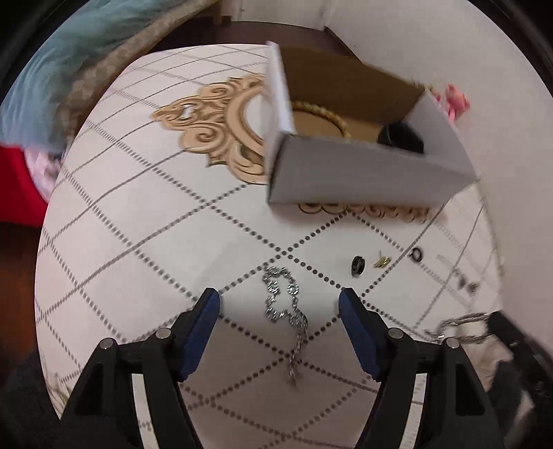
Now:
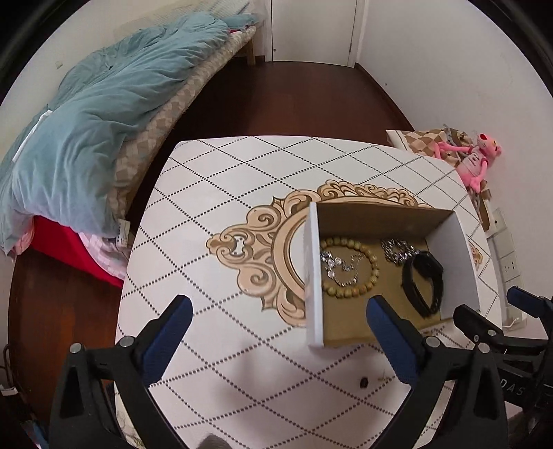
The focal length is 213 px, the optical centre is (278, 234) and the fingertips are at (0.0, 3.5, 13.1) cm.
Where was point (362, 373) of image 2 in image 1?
[352, 253]
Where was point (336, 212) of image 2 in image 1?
[301, 62]
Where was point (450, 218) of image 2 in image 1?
[425, 96]
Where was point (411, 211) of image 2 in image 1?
[383, 77]
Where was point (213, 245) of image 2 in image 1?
[158, 115]
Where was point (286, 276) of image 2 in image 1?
[240, 133]
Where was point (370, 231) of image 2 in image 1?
[338, 98]
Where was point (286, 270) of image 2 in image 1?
[241, 128]
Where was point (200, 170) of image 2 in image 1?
[155, 68]
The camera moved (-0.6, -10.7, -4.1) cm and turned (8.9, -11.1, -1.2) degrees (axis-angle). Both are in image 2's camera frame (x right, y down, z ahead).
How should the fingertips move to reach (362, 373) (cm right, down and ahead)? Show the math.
In image 1: (352, 253)
Lens distortion: too large to triangulate
Depth: about 17.4 cm
Right of the camera: about 8.8 cm
Down from the camera: about 14.5 cm
From the fingertips = (right, down, depth) - fingertips = (8.8, 14.5, 17.4) - (0.0, 3.5, 13.1) = (8.8, 11.0, 4.3) cm
Would the fingertips close on that exact spot? no
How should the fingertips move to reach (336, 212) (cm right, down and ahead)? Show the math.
In image 1: (301, 62)
Lens distortion: too large to triangulate
Depth: about 19.6 cm
Right of the camera: about 5.5 cm
Down from the camera: about -2.1 cm
From the fingertips = (right, down, depth) - fingertips = (5.5, -2.1, 19.6) - (0.0, 3.5, 13.1) = (5.5, -5.6, 6.5) cm
Would the fingertips close on that exact spot? no
